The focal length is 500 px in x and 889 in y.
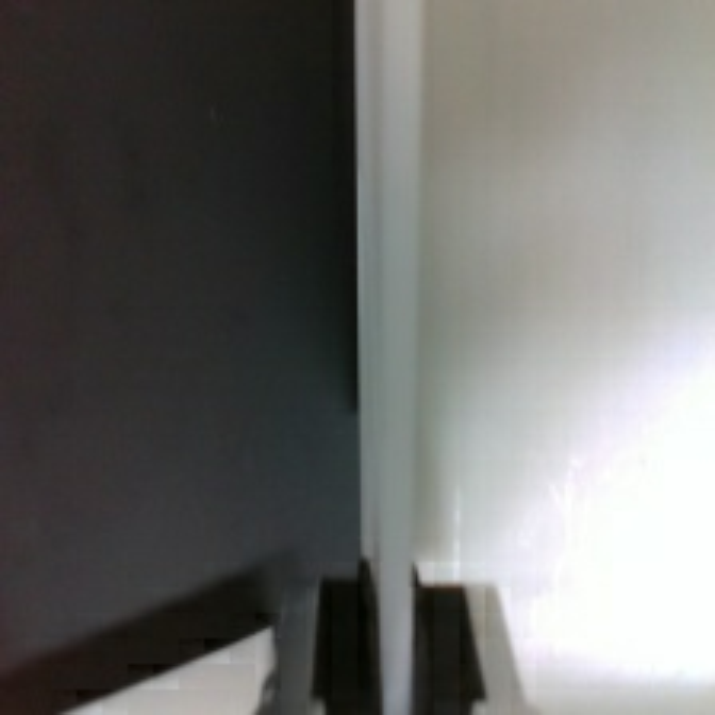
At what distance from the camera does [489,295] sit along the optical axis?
0.145 m

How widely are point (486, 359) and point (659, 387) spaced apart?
0.169 feet

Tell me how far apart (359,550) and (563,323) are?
0.355 feet

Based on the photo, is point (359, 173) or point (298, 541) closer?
point (359, 173)

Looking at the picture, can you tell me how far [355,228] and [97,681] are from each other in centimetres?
16.1

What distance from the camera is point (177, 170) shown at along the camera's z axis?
0.604 ft

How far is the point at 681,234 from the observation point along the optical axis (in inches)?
5.67

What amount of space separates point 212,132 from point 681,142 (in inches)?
5.89

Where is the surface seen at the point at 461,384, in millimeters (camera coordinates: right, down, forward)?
(29, 5, 149)

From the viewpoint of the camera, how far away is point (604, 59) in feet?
0.450

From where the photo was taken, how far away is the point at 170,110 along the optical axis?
180 millimetres

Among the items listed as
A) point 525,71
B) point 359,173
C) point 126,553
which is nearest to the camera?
point 525,71

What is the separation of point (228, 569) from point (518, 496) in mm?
126

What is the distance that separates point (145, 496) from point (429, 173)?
141mm

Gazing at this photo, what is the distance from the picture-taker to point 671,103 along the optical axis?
0.457 feet

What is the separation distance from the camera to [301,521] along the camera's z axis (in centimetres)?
21.6

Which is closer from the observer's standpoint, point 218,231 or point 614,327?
point 614,327

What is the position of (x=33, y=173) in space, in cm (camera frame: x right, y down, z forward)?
(-11.8, -3.6, 18.0)

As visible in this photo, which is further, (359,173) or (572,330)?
(359,173)

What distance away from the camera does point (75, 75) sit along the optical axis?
17.5 centimetres

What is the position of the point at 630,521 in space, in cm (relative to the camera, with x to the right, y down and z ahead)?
(8.3, 3.0, 15.6)

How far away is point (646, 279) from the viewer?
0.145 meters

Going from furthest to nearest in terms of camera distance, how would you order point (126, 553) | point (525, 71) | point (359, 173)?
point (126, 553) > point (359, 173) > point (525, 71)
